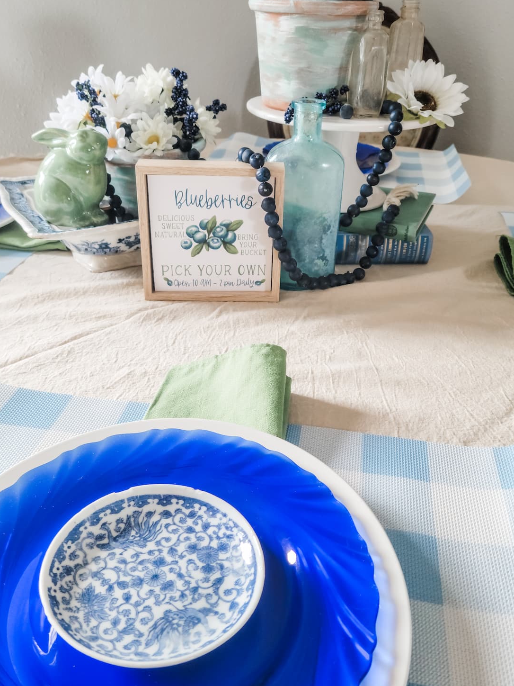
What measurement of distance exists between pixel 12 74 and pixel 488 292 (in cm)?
159

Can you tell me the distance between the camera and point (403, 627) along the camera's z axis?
1.27 ft

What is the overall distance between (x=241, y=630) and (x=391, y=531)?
0.61 ft

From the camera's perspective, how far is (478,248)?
107cm

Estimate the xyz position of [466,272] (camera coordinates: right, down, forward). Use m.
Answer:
(0.34, -0.11, 0.99)

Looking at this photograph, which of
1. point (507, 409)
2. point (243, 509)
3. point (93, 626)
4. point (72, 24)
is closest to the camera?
point (93, 626)

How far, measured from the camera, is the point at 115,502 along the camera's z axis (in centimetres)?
46

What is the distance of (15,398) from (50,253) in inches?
17.2

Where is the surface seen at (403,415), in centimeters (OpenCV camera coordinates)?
(16, 8, 67)

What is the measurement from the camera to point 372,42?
91 cm

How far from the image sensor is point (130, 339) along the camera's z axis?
31.7 inches

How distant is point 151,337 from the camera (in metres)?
0.81

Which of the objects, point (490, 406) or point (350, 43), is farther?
point (350, 43)

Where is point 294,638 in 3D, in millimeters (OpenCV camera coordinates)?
(23, 178, 379)

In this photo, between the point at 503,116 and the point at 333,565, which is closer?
the point at 333,565

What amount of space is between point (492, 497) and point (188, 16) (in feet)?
6.25

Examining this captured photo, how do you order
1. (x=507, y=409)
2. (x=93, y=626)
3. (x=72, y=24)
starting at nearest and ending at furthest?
(x=93, y=626) < (x=507, y=409) < (x=72, y=24)

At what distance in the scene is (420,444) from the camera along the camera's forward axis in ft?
2.05

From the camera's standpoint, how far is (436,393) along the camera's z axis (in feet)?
2.32

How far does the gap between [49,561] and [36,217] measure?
699 mm

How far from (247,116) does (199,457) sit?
2016mm

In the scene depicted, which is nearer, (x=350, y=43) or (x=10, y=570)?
(x=10, y=570)

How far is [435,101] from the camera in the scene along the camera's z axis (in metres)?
0.96
